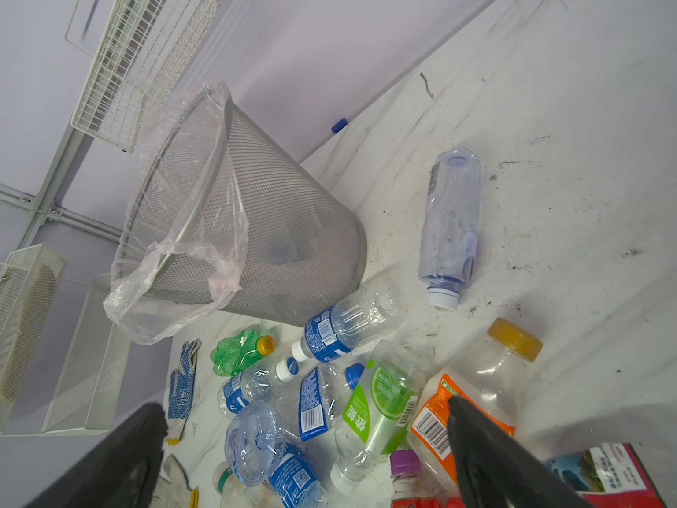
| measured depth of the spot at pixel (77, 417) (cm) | 57.4 |
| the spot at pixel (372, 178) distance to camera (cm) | 51.9 |
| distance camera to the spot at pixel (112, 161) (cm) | 62.4 |
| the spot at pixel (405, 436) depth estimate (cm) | 34.4 |
